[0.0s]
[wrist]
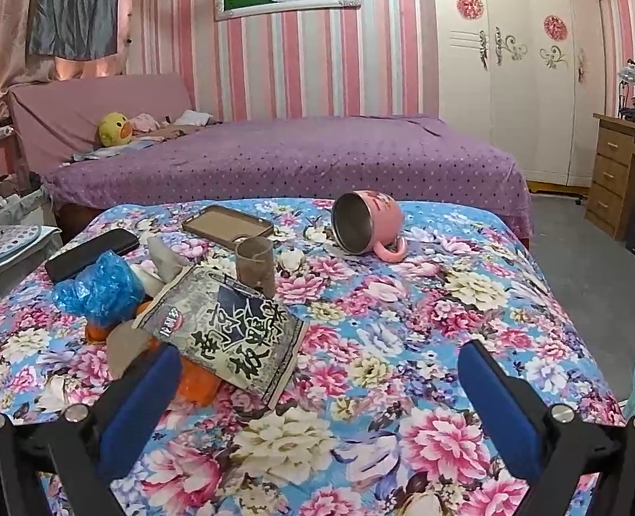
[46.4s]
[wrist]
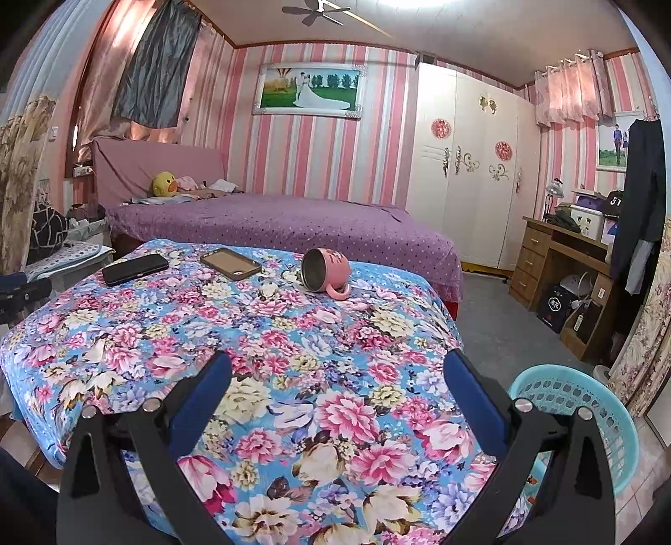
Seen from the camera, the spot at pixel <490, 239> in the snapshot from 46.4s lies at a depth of 2387 mm.
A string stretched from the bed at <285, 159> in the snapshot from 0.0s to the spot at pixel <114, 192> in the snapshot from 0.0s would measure 726 mm.
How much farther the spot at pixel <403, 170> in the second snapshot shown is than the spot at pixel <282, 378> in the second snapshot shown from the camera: 2447 mm.
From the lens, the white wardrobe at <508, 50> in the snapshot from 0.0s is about 1799 mm away.
